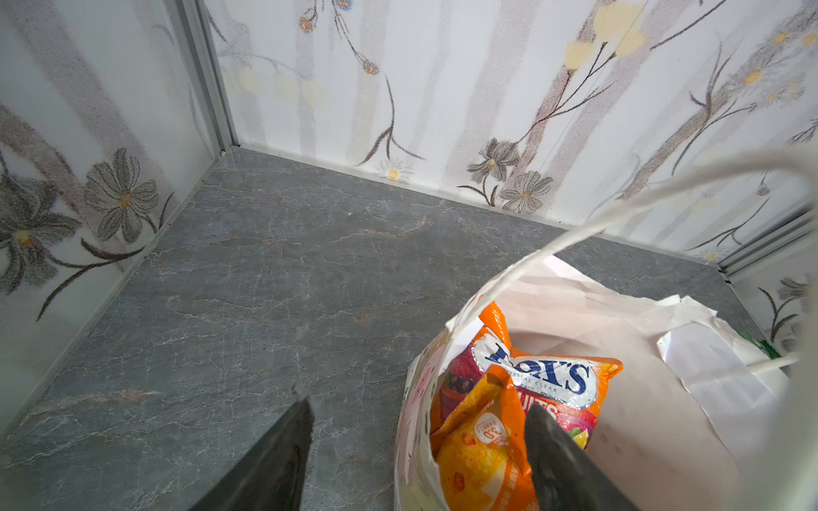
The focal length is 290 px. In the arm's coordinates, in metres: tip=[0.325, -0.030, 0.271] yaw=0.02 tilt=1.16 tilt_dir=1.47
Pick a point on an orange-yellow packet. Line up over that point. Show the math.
Orange-yellow packet: at (473, 464)
Going straight down, the gripper lands at: (347, 473)
Error right in the picture ≈ 0.055 m
Error up in the picture ≈ -0.006 m, ignoring height (the point only appears above the landing spot because of the viewpoint)
Picture right, in the arm's axes = (cos(yaw), sin(yaw)) = (cos(0.02), sin(0.02)) = (1.000, 0.020)
Picture up, in the arm's axes = (-sin(yaw), cos(yaw)) = (-0.020, 1.000)
Move = error right × picture right + error up × picture up = 0.055 × (1.000, 0.020) + (-0.006) × (-0.020, 1.000) = (0.055, -0.005) m
Goal = tip + move = (0.325, -0.030) + (0.055, -0.005) = (0.380, -0.035) m
Distance to move = √(0.055² + (-0.005)²) = 0.055 m
Lined up already (within 0.02 m)? 0.055 ≥ 0.02, so no
